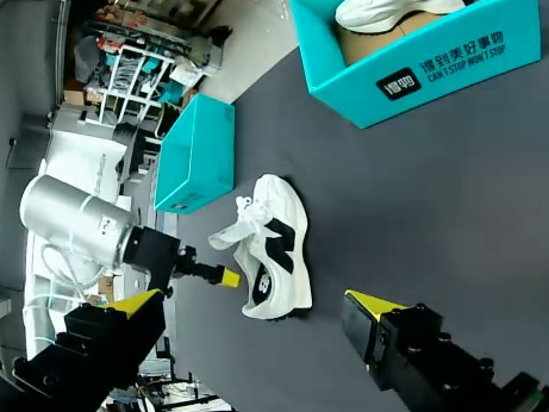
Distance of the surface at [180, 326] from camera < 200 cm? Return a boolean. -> true
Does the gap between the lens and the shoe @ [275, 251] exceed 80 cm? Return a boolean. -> false
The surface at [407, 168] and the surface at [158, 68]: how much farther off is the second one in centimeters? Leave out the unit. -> 265.1
